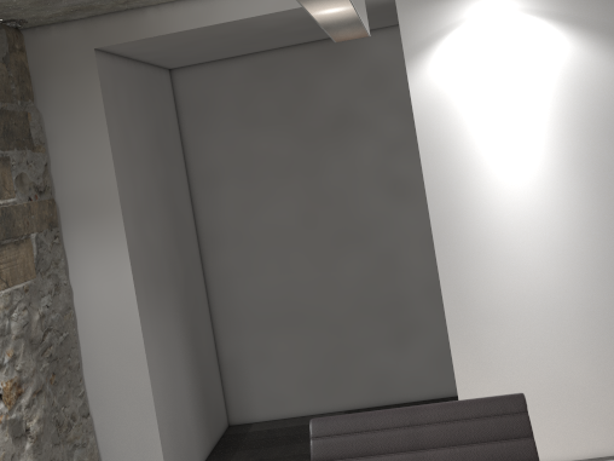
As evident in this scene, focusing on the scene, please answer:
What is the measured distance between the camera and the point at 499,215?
4.41 metres

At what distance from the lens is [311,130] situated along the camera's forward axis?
5837 mm

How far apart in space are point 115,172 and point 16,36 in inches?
27.5

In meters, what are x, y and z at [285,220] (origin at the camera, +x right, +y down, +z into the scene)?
(-0.12, -0.05, 5.89)

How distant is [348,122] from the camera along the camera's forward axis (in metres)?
5.81

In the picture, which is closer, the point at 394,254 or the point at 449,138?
the point at 449,138

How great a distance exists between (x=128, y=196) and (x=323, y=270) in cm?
150

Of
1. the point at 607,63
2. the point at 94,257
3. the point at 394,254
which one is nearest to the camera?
the point at 607,63

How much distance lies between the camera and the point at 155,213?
5.14 m

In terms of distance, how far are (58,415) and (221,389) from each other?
179cm

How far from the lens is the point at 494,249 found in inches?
174

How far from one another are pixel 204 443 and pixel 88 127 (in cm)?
179

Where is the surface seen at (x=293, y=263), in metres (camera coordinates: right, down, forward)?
(-0.08, 0.18, 5.91)

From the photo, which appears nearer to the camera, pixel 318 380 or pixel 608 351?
pixel 608 351

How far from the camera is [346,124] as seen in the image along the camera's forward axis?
5811 millimetres

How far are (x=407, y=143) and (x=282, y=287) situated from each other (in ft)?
3.44

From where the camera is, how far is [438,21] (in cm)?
438

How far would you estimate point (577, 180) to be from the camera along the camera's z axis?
14.3ft

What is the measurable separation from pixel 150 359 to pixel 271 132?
1684mm

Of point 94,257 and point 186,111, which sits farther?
point 186,111

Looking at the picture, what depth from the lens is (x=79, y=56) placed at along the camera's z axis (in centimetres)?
455

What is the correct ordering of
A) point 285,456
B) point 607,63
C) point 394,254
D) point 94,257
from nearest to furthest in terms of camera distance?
1. point 607,63
2. point 94,257
3. point 285,456
4. point 394,254

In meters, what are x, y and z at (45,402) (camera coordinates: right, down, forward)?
(-1.01, 0.66, 4.14)
